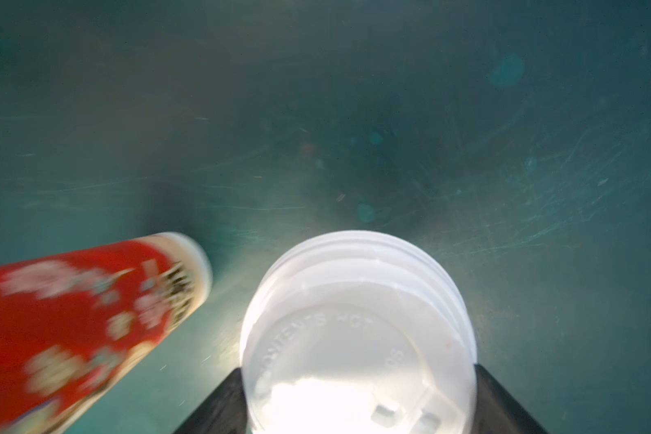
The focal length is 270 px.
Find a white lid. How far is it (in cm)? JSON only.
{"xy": [357, 344], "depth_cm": 8.2}
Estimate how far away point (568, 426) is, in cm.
20.5
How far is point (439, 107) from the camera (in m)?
0.17
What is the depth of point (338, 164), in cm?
18.6
